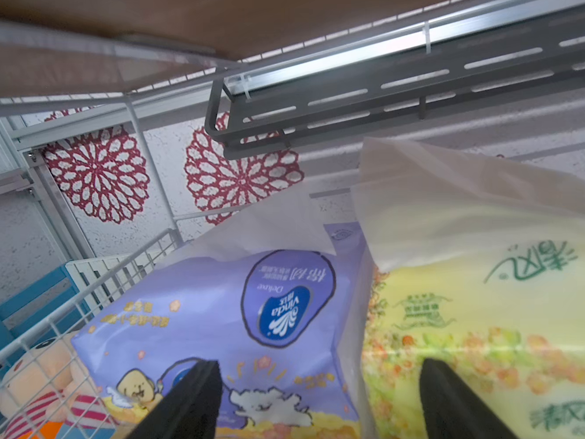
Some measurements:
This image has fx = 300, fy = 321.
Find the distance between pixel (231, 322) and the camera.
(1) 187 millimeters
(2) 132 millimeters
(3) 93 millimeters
(2)
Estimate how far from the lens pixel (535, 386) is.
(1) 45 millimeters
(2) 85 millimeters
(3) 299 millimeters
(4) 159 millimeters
(2)
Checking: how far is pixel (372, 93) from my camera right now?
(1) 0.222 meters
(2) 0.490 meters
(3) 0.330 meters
(3)
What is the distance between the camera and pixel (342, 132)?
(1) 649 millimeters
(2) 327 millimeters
(2)
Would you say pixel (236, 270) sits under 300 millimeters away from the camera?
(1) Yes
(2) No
(1)
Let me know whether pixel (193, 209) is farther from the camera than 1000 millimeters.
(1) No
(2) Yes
(1)
